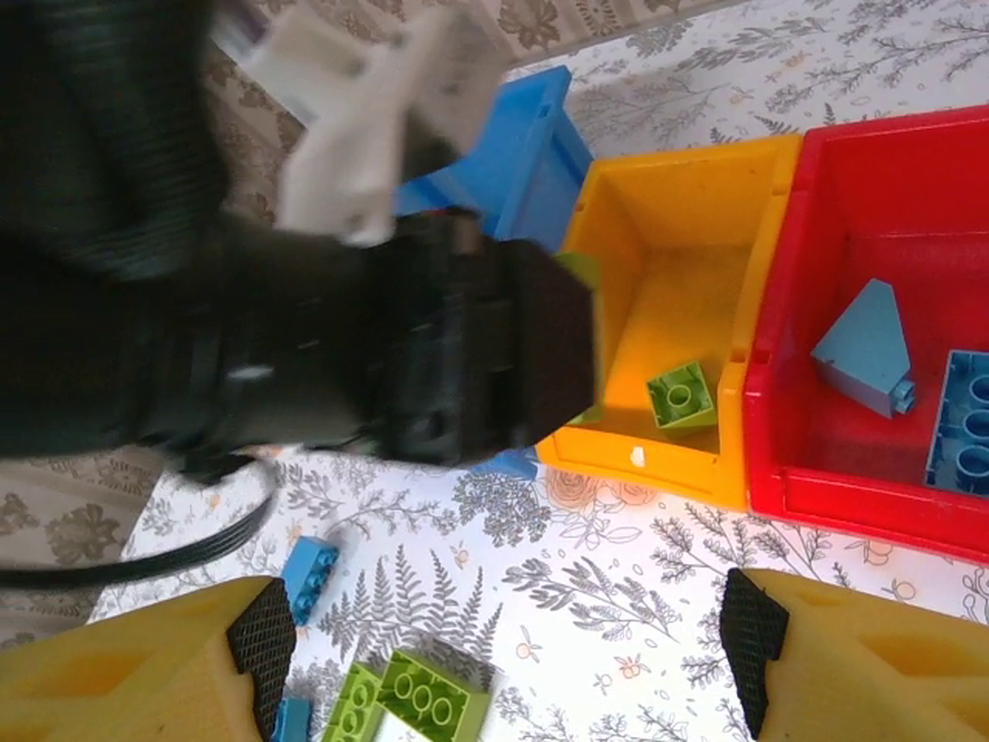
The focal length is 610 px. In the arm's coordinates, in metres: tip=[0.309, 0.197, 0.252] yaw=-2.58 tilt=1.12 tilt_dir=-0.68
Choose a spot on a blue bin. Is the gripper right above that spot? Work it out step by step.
Blue bin: pixel (523, 173)
Where the gripper would land: (806, 700)
Gap right in the image ≈ -0.057 m
Gap up in the image ≈ 0.260 m
Image right, in the arm's axes = (cos(yaw), sin(yaw)) = (cos(-2.58), sin(-2.58)) = (-0.846, -0.533)
Image up, in the arm's axes = (-sin(yaw), cos(yaw)) = (0.533, -0.846)
Move = gap right * image right + gap up * image up = -0.057 * (-0.846, -0.533) + 0.260 * (0.533, -0.846) = (0.187, -0.190) m
Target = tip + move = (0.309, 0.197) + (0.187, -0.190) = (0.496, 0.007) m
Length of the move = sqrt(0.187^2 + (-0.190)^2) = 0.267 m
Lined up (within 0.02 m)? 0.267 >= 0.02, so no
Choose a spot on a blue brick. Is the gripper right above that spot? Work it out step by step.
Blue brick: pixel (311, 563)
Where the gripper would land: (806, 700)
Gap right in the image ≈ -0.296 m
Gap up in the image ≈ 0.101 m
Image right, in the arm's axes = (cos(yaw), sin(yaw)) = (cos(-2.58), sin(-2.58)) = (-0.846, -0.533)
Image up, in the arm's axes = (-sin(yaw), cos(yaw)) = (0.533, -0.846)
Move = gap right * image right + gap up * image up = -0.296 * (-0.846, -0.533) + 0.101 * (0.533, -0.846) = (0.304, 0.072) m
Target = tip + move = (0.309, 0.197) + (0.304, 0.072) = (0.613, 0.269) m
Length of the move = sqrt(0.304^2 + 0.072^2) = 0.312 m
Lined up (within 0.02 m)? 0.312 >= 0.02, so no
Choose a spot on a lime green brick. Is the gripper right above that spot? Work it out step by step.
Lime green brick: pixel (682, 398)
Where the gripper would land: (806, 700)
Gap right in the image ≈ -0.021 m
Gap up in the image ≈ 0.148 m
Image right, in the arm's axes = (cos(yaw), sin(yaw)) = (cos(-2.58), sin(-2.58)) = (-0.846, -0.533)
Image up, in the arm's axes = (-sin(yaw), cos(yaw)) = (0.533, -0.846)
Move = gap right * image right + gap up * image up = -0.021 * (-0.846, -0.533) + 0.148 * (0.533, -0.846) = (0.097, -0.114) m
Target = tip + move = (0.309, 0.197) + (0.097, -0.114) = (0.406, 0.083) m
Length of the move = sqrt(0.097^2 + (-0.114)^2) = 0.150 m
Lined up (within 0.02 m)? 0.150 >= 0.02, so no
